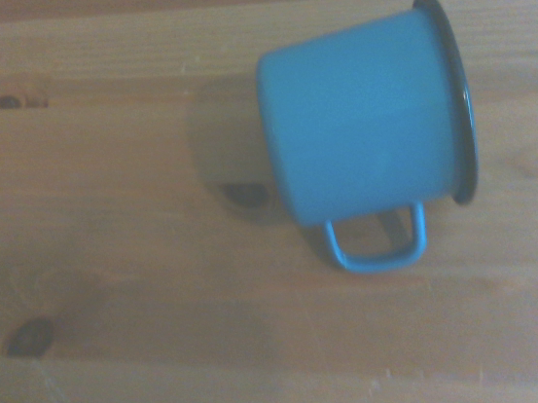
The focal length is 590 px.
The physical width of the mug comes out to 8.0 cm.
